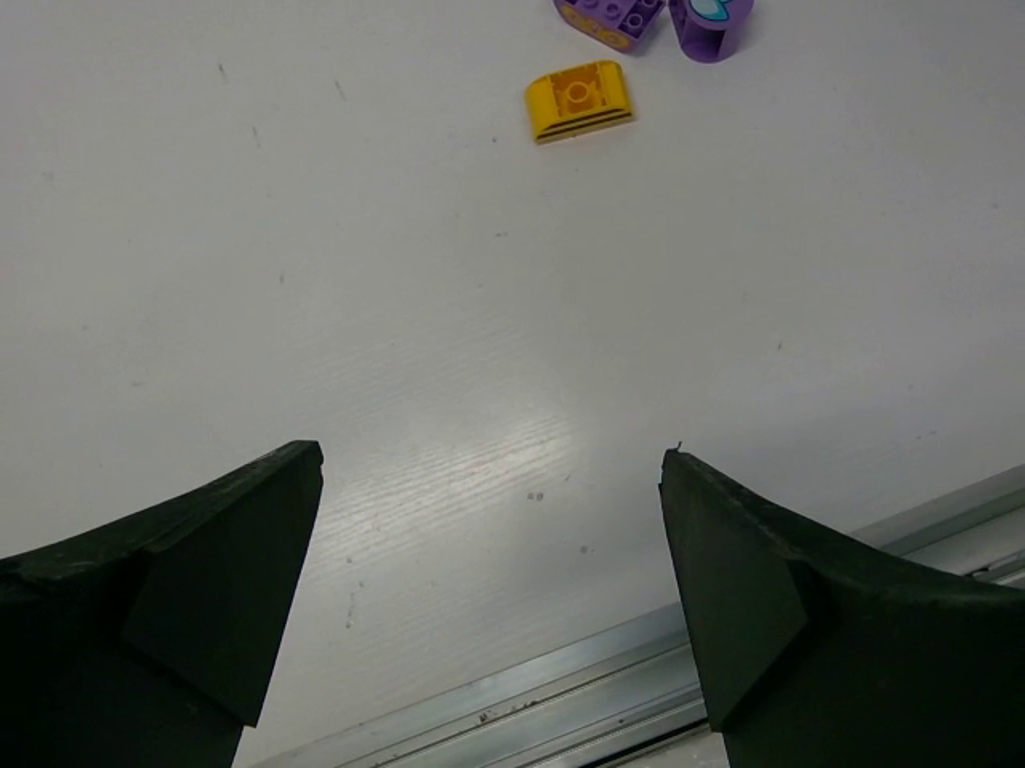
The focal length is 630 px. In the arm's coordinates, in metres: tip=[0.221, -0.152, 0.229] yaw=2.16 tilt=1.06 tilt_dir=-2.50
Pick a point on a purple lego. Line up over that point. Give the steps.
Purple lego: pixel (617, 23)
Spot straight below the gripper: (539, 483)
Error right in the picture ≈ 0.049 m
Error up in the picture ≈ 0.274 m
Picture right, in the arm's axes = (cos(yaw), sin(yaw)) = (cos(2.16), sin(2.16)) = (-0.556, 0.831)
Picture up, in the arm's axes = (-sin(yaw), cos(yaw)) = (-0.831, -0.556)
Move = error right · picture right + error up · picture up = 0.049 · (-0.556, 0.831) + 0.274 · (-0.831, -0.556) = (-0.255, -0.112) m
Target = tip + move = (0.221, -0.152) + (-0.255, -0.112) = (-0.034, -0.264) m
Distance to move = √((-0.255)² + (-0.112)²) = 0.279 m
Lined up before moving (within 0.02 m)? 0.279 ≥ 0.02, so no
